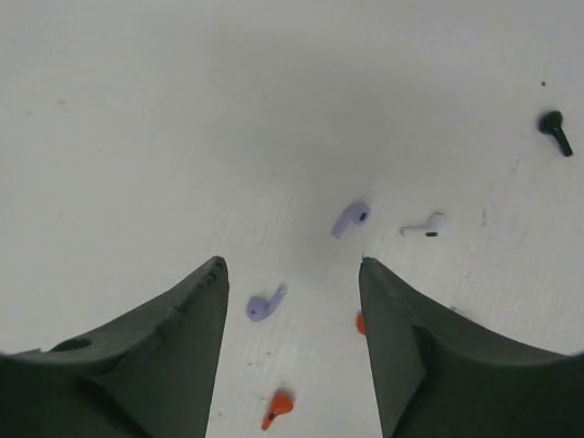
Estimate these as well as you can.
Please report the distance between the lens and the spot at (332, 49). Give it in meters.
Approximately 0.290 meters.
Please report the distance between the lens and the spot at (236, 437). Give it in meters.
Approximately 0.324 meters.
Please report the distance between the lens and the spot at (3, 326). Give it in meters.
Approximately 0.336 meters.
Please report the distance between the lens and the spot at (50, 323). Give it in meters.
Approximately 0.332 meters.
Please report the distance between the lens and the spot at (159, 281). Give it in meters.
Approximately 0.319 meters.
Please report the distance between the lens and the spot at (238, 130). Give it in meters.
Approximately 0.302 meters.
